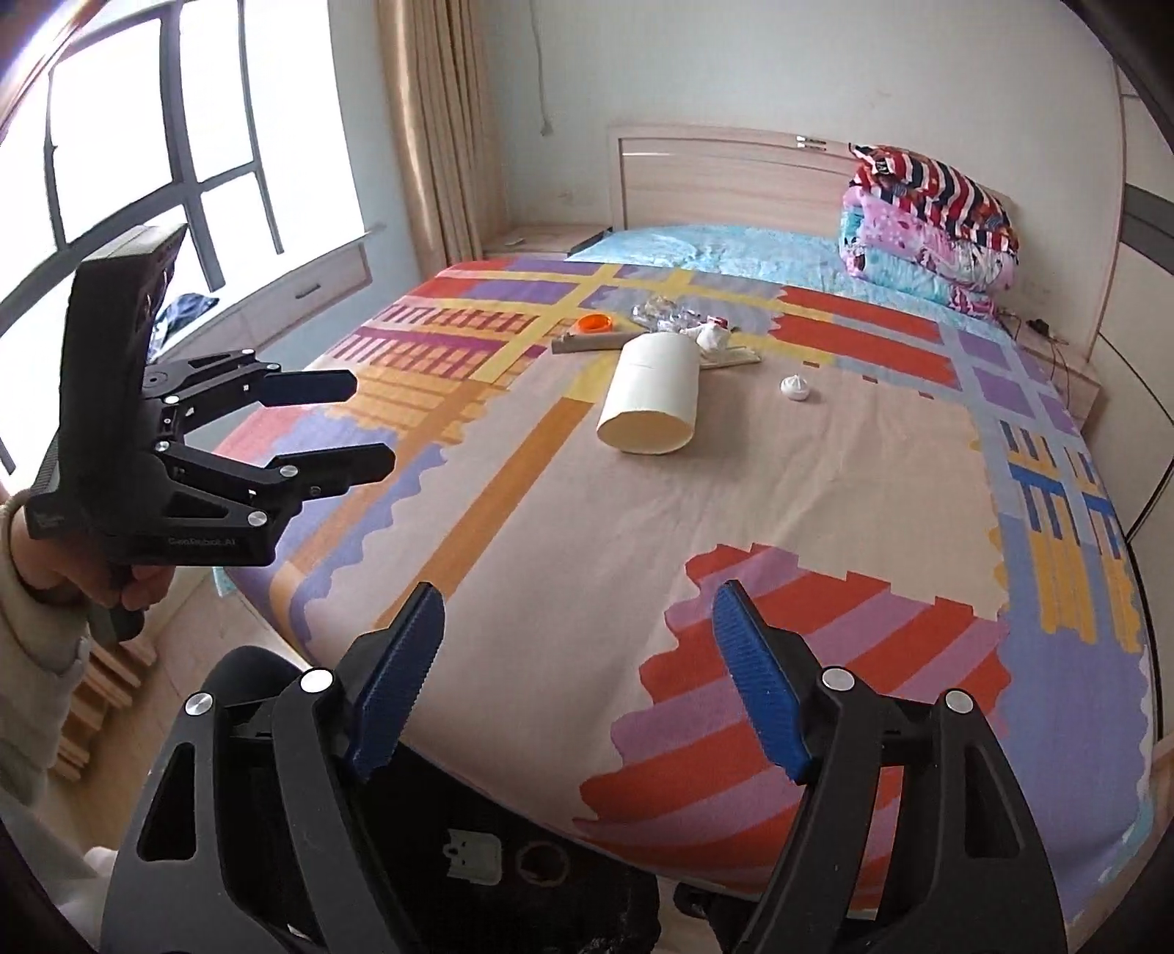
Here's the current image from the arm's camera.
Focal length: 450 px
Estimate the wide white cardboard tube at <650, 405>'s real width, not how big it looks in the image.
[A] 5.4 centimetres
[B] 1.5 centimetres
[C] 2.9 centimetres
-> [A]
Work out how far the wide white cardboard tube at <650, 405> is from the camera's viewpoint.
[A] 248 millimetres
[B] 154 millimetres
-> [A]
